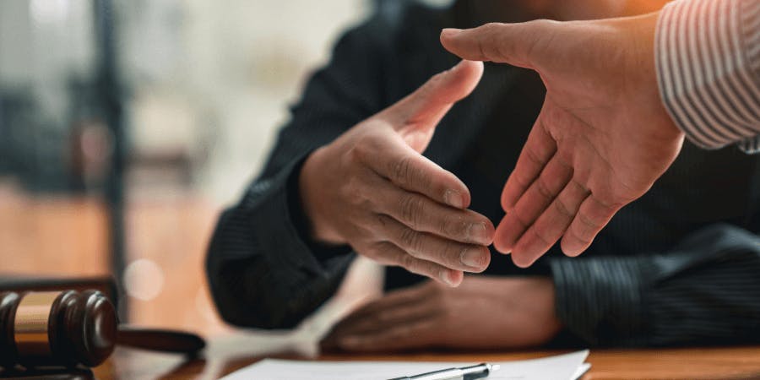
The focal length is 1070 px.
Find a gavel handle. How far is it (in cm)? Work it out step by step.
Location: (160, 339)
Edges: (118, 335), (205, 344)
Apparent span = sqrt((205 - 118)**2 + (344 - 335)**2) = 87 px
Actual span ~ 7.5 cm
Depth = focal length * actual span / apparent span = 1070 * 7.5 / 87 = 92.2 cm
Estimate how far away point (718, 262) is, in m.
0.967
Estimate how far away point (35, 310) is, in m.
0.801
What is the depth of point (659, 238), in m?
1.101
